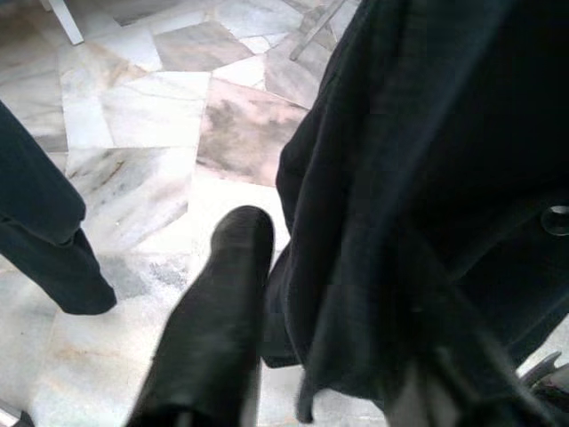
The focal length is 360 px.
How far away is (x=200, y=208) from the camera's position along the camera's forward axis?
87.9 centimetres

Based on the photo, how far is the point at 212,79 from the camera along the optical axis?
1104 millimetres

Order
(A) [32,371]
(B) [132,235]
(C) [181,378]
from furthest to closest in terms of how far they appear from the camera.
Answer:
(B) [132,235] > (A) [32,371] > (C) [181,378]

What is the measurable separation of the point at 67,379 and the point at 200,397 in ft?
2.635

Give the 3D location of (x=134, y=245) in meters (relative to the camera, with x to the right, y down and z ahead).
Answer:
(-0.354, 0.067, 0.831)

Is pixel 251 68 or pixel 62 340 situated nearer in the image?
pixel 62 340

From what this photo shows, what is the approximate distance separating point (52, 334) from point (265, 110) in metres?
0.762

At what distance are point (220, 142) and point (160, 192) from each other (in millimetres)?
214

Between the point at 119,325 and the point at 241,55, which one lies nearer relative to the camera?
the point at 119,325

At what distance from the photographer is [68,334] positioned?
2.396 ft

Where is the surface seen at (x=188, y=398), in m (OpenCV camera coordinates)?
(-0.016, 0.031, 0.059)

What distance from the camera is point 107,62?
1.141 m

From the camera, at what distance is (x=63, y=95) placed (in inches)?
41.89

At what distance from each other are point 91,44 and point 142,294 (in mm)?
923

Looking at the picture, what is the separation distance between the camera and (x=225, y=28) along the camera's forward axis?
123.2 cm

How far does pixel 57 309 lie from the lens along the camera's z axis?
0.753 m

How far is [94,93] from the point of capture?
1.070m
